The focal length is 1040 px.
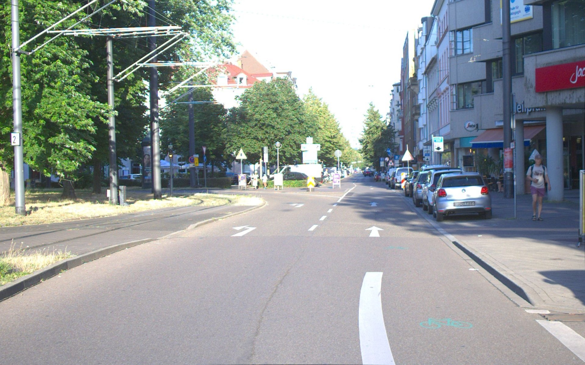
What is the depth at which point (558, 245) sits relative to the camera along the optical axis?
786 inches

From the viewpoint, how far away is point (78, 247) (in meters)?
20.3

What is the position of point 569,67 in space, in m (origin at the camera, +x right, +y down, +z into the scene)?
(9.94, -3.96, 37.28)

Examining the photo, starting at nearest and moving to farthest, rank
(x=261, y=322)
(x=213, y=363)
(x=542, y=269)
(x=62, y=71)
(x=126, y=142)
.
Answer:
1. (x=213, y=363)
2. (x=261, y=322)
3. (x=542, y=269)
4. (x=62, y=71)
5. (x=126, y=142)

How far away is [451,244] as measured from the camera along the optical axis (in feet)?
73.2

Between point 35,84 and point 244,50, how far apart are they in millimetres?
40997

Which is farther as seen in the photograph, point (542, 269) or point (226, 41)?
point (226, 41)

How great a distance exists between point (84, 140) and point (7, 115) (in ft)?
11.0

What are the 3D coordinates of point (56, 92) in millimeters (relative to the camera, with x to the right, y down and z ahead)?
(-7920, -2925, 35316)

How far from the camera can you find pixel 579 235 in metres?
23.1

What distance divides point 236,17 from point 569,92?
1594 inches

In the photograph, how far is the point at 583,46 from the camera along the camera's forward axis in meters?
37.4

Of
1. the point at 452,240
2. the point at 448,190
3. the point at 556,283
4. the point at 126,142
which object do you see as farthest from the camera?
the point at 126,142

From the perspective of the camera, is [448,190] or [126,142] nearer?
[448,190]

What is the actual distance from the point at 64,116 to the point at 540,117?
22.6 meters

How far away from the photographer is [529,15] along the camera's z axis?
47.8 m

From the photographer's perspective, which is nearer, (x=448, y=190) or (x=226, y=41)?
(x=448, y=190)

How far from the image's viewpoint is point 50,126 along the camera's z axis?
120ft

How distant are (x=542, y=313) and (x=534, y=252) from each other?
7.73 metres

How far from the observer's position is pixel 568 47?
38.9 meters

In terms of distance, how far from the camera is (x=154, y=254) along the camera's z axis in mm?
19478

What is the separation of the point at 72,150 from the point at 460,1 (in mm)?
45987

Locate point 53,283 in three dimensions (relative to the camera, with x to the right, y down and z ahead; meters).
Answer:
(-3.23, 1.42, 14.20)
